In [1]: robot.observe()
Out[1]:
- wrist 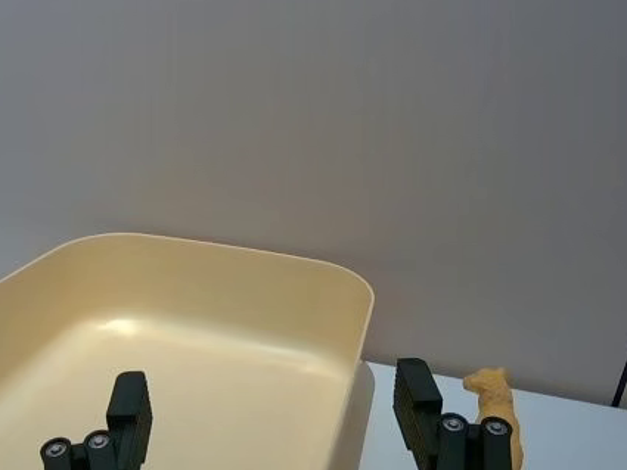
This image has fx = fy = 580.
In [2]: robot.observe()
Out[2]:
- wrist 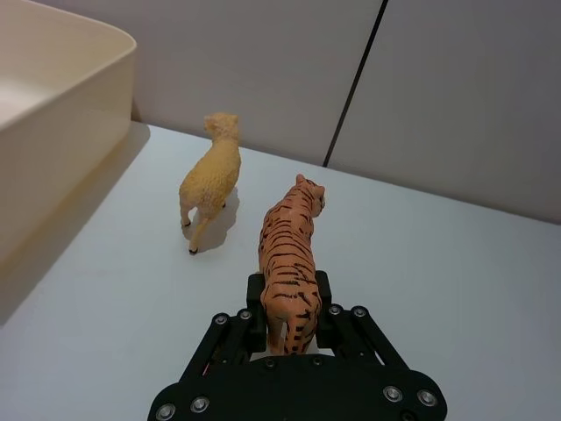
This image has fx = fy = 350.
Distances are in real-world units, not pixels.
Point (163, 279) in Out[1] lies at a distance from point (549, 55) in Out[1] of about 31.8 centimetres.
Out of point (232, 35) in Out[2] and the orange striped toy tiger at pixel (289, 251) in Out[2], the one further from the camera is point (232, 35) in Out[2].
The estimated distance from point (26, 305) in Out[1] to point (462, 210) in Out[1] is 32.4 centimetres.
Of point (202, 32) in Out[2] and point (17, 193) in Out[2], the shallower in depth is point (17, 193) in Out[2].
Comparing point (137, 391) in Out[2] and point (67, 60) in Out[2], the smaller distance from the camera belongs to point (137, 391) in Out[2].
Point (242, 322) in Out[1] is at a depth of 46.1 centimetres.
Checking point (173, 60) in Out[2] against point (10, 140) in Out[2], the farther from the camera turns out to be point (173, 60) in Out[2].
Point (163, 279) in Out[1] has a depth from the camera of 46.3 centimetres.
